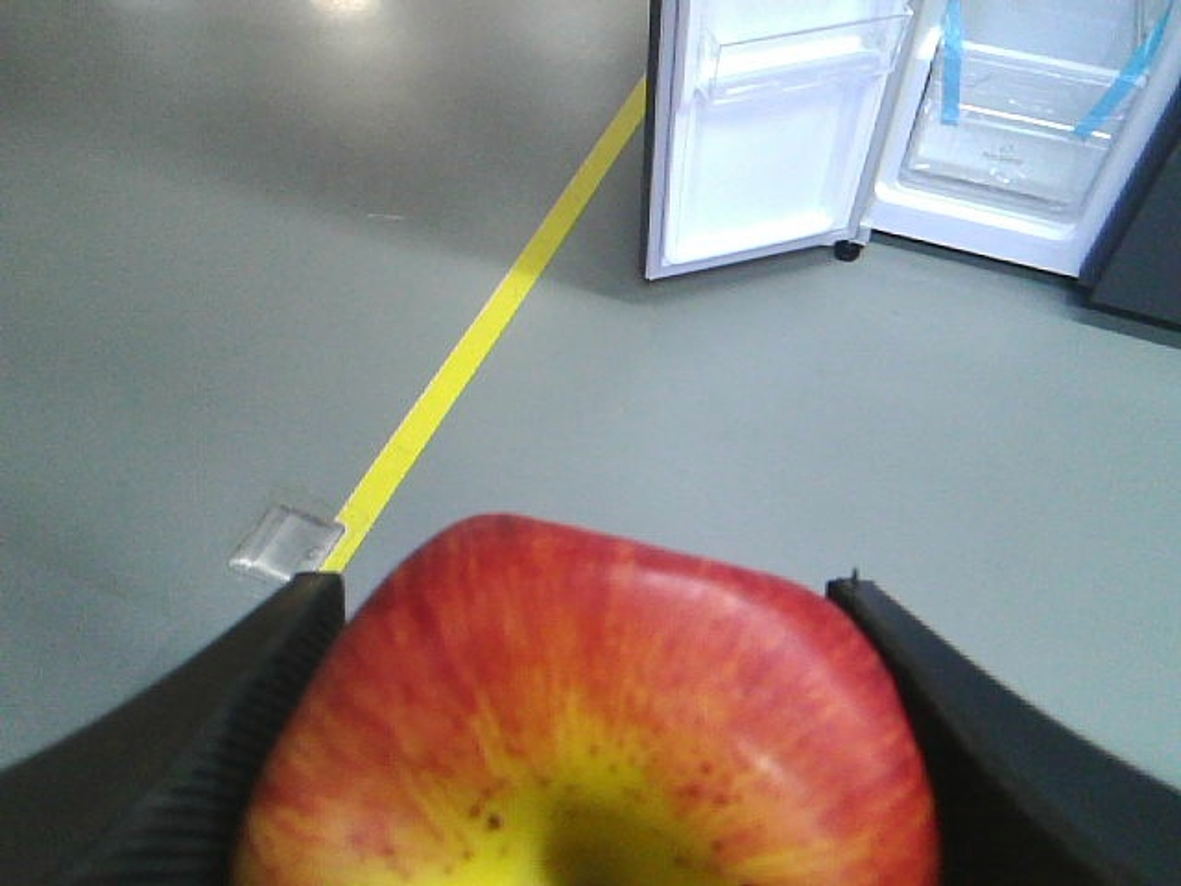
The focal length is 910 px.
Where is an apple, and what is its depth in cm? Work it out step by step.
Location: (556, 706)
Edges: (303, 700), (897, 700)
Size in the image = 897 − 303 = 594 px
True size ≈ 5.9 cm
Depth = focal length × true size ÷ size in the image = 910 × 5.9 ÷ 594 = 9.0 cm
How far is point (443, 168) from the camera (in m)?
1.848
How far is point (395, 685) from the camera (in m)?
0.087
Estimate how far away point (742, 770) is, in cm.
8.2
